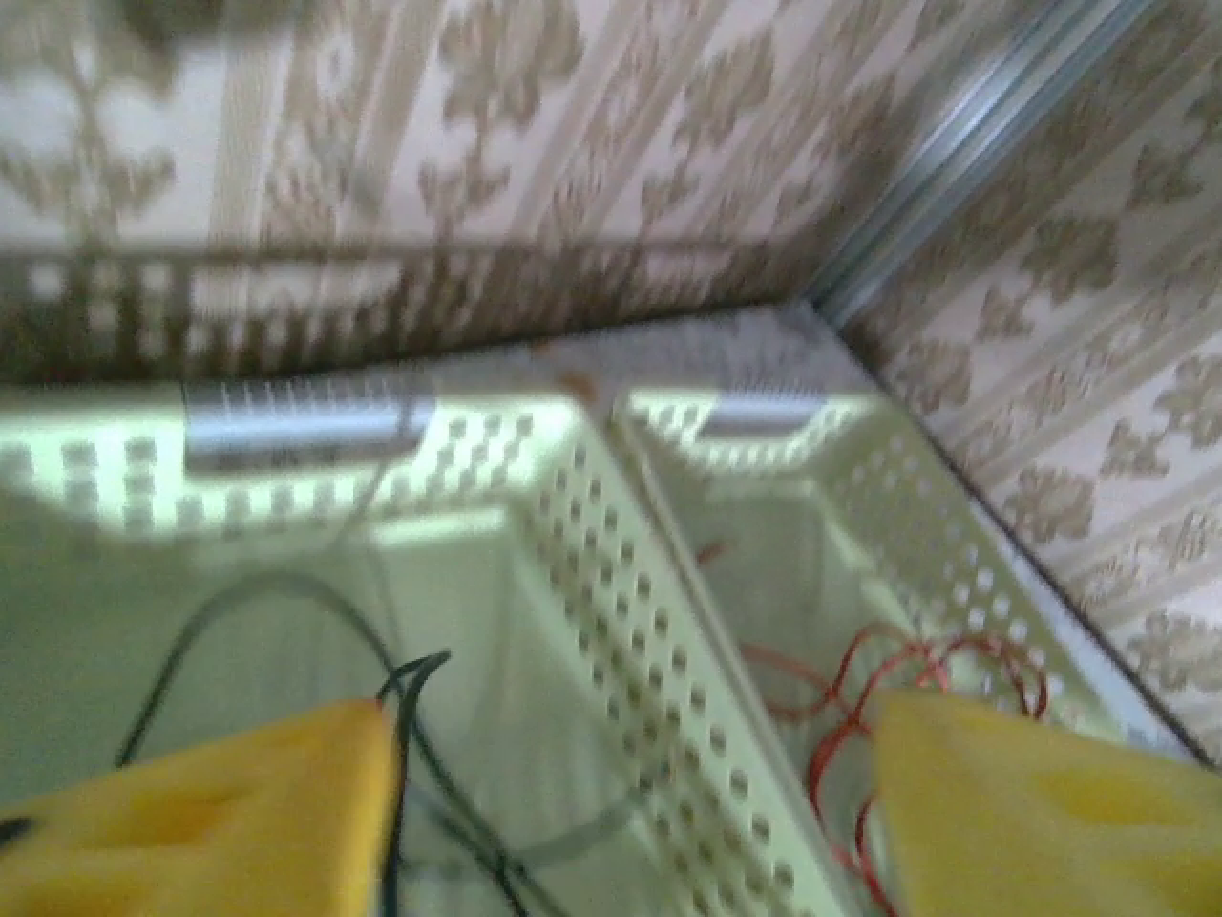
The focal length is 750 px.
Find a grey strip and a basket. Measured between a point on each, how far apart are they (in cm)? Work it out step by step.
Grey strip: pixel (1072, 37), depth: about 50.0 cm
Basket: pixel (493, 539), depth: about 33.9 cm
Difference in the image plane: about 48.8 cm
Depth difference = 50.0 - 33.9 = 16.1 cm
Straight-line distance = sqrt(difference in the image plane^2 + depth difference^2) = sqrt(48.8^2 + 16.1^2) = 51.4 cm
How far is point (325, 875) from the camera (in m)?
0.070
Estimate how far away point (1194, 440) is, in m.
0.524
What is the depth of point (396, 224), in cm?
32.3
